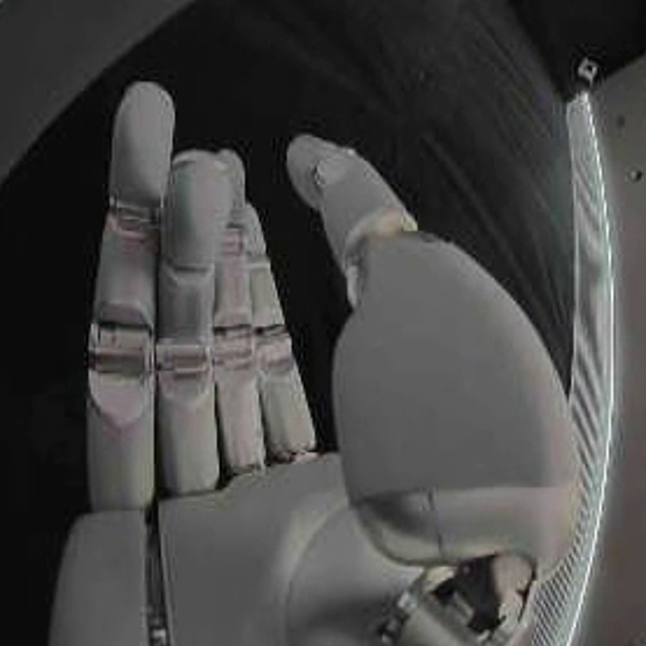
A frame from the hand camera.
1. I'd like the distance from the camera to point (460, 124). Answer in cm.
Estimated at 106.6cm.
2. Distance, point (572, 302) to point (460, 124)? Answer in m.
They're about 1.201m apart.
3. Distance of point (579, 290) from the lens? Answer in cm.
I'd estimate 158.0cm.
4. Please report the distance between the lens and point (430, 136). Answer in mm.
Approximately 949mm.
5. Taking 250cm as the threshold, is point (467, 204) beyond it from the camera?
Nope
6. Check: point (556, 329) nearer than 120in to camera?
Yep
